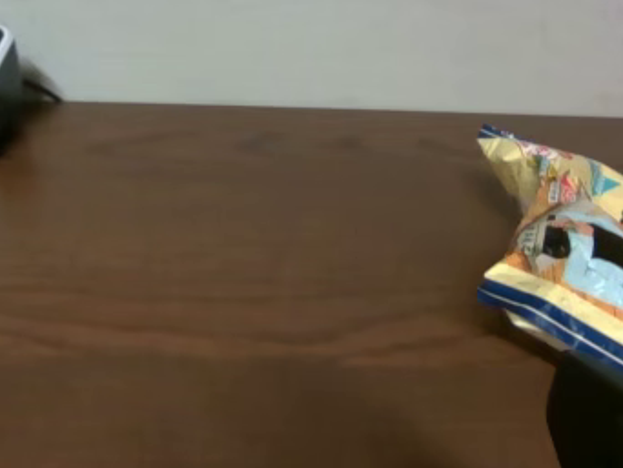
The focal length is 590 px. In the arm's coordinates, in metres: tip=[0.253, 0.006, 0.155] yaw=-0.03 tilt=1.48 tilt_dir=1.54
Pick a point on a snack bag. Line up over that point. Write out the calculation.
Snack bag: at (598, 294)
Spot straight below the gripper: below the image
Error right in the image ≈ 0.169 m
Error up in the image ≈ 0.155 m
Image right, in the arm's axes = (cos(yaw), sin(yaw)) = (cos(-0.03), sin(-0.03)) = (1.000, -0.030)
Image up, in the arm's axes = (-sin(yaw), cos(yaw)) = (0.030, 1.000)
Move = error right × image right + error up × image up = 0.169 × (1.000, -0.030) + 0.155 × (0.030, 1.000) = (0.174, 0.150) m
Goal = tip + move = (0.253, 0.006) + (0.174, 0.150) = (0.427, 0.156) m
Distance to move = √(0.174² + 0.150²) = 0.230 m
Lined up already (within 0.02 m)? 0.230 ≥ 0.02, so no
